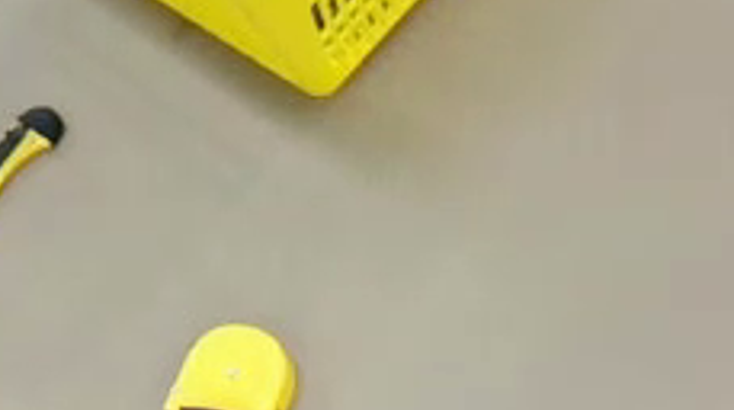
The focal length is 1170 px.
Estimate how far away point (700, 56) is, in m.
0.634
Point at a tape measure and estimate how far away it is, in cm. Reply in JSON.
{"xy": [238, 385], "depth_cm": 58.7}
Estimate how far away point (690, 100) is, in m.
0.622
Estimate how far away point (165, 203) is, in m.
0.687
